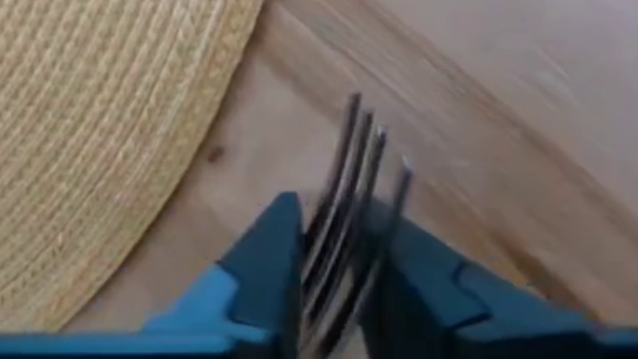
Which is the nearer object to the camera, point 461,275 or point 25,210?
point 461,275

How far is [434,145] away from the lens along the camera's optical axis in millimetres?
107

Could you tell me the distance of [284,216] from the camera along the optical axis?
0.093 metres

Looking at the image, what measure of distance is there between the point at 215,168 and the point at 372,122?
0.037 metres

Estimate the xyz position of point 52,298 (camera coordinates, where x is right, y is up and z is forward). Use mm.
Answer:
(-65, -29, 131)

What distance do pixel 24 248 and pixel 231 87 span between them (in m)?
0.068

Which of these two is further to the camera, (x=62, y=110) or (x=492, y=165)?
(x=62, y=110)

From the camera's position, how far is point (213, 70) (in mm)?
117

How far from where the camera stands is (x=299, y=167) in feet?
0.377

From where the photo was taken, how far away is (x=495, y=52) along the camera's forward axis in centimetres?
10.4

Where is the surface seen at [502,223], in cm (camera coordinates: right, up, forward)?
(3.4, -0.8, 10.5)

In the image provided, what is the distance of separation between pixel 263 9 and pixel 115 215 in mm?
58

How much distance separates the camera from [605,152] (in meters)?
0.100

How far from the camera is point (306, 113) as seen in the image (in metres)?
0.114

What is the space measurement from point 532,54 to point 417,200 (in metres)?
0.035

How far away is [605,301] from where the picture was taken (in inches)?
3.95

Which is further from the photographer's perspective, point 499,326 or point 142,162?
point 142,162

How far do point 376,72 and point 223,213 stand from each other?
0.148ft

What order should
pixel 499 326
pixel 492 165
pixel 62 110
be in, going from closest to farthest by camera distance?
pixel 499 326, pixel 492 165, pixel 62 110

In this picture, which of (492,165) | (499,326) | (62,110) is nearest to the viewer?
(499,326)

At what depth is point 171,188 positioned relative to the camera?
0.121 metres

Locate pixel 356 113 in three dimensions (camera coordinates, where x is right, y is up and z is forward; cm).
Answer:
(0.7, 1.4, 11.1)

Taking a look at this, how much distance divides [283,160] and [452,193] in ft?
0.115
